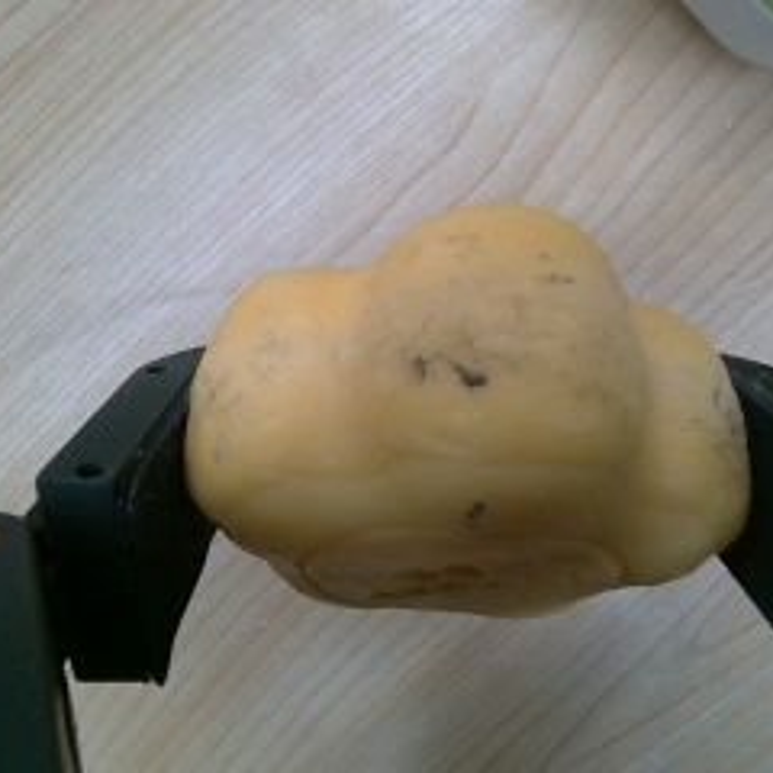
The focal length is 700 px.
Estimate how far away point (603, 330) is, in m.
0.064
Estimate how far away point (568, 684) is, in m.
0.170
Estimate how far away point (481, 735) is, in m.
0.172
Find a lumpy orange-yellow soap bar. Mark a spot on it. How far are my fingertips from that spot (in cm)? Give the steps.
Where the fingertips would meet: at (443, 433), depth ~ 11.4 cm
Lumpy orange-yellow soap bar: at (465, 452), depth ~ 6.3 cm
Forward = object depth - fingertip depth = 6.3 - 11.4 = -5.1 cm
Right of the fingertips ~ -0.2 cm
Down from the fingertips ~ -0.2 cm
Total distance = sqrt(forward**2 + right**2 + down**2) = sqrt((-5.1)**2 + (-0.2)**2 + (-0.2)**2) = 5.1 cm
